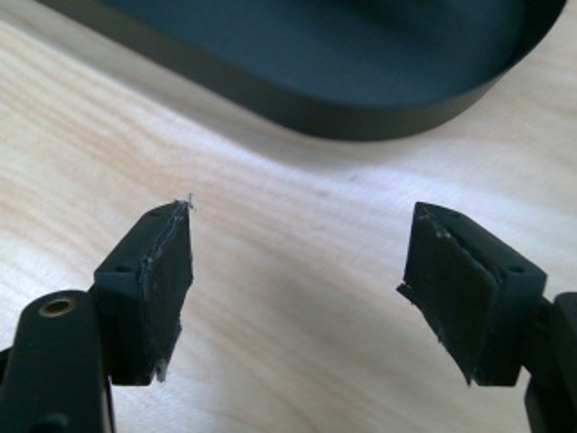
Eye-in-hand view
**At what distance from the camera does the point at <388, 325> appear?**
The camera is 14.3 cm from the point at <388, 325>.

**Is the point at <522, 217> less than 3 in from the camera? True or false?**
False

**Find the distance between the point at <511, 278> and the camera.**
It's about 7.0 cm away.

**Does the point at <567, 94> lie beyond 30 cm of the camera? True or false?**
False

